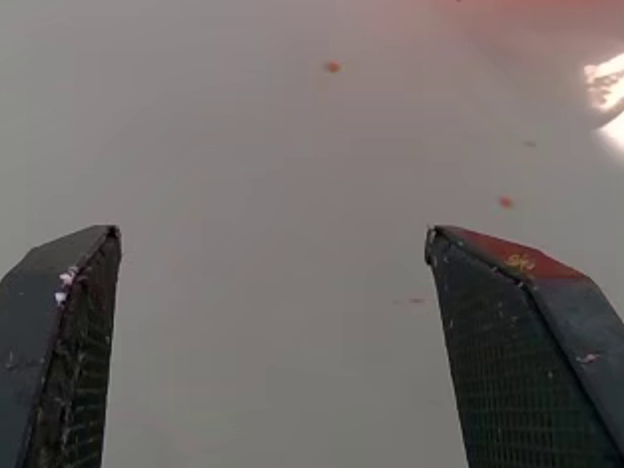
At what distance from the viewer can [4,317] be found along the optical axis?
0.231 ft

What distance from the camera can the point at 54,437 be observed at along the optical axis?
2.61 inches

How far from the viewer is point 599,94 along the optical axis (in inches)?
8.99

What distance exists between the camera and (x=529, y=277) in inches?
3.16

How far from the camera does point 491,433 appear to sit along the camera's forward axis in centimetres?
8.8

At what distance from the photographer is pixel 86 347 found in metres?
0.078

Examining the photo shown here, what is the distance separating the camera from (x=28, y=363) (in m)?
0.065

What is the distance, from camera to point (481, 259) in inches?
3.49

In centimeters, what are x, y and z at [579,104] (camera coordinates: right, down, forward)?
(7.2, -3.6, 22.4)

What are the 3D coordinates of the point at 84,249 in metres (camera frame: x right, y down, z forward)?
(-0.025, 0.002, 0.085)

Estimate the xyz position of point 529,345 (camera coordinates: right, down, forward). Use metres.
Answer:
(0.020, 0.010, 0.077)

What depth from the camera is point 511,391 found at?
0.082 meters
